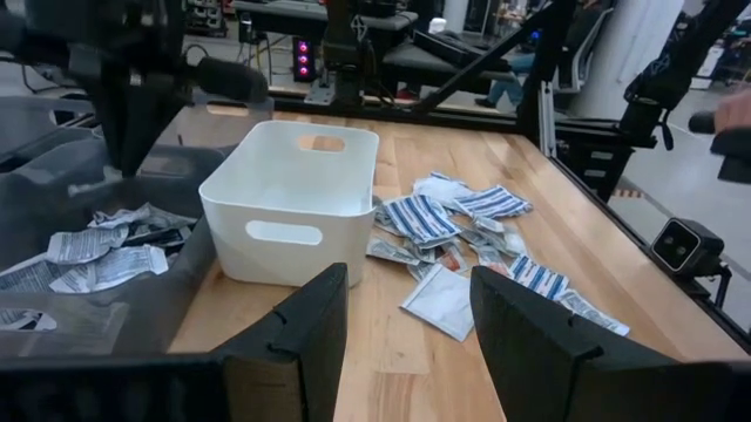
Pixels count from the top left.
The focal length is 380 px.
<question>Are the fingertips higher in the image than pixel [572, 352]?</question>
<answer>yes</answer>
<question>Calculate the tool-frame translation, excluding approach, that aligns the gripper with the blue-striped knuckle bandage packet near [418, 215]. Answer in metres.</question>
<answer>0.033 metres to the right; 0.091 metres down</answer>
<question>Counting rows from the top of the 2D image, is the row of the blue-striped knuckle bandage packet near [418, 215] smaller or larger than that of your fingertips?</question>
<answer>smaller</answer>
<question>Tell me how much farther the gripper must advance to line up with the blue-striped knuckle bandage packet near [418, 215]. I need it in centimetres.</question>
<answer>30.3 centimetres</answer>
